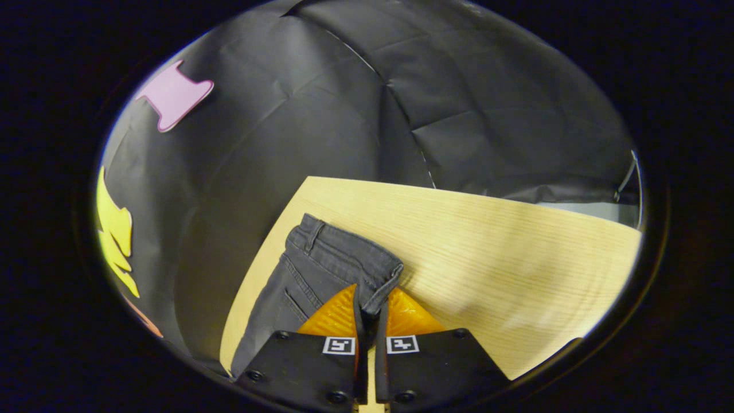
[INFO] light wooden table pixel: [487, 247]
